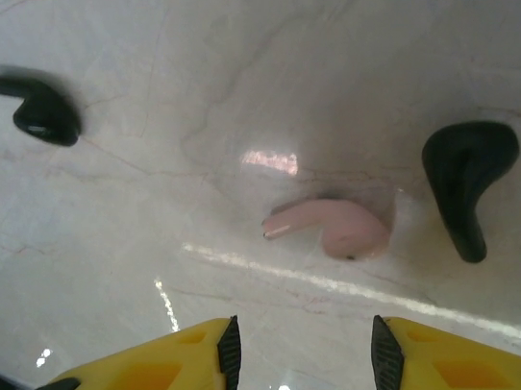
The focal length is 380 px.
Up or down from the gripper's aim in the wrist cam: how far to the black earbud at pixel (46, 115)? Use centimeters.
Up by 4.6 cm.
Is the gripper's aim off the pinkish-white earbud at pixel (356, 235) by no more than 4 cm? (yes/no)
Yes.
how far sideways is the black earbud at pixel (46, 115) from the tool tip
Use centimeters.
Left by 7.3 cm.
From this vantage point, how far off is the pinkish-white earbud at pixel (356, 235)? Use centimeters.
8.5 cm.
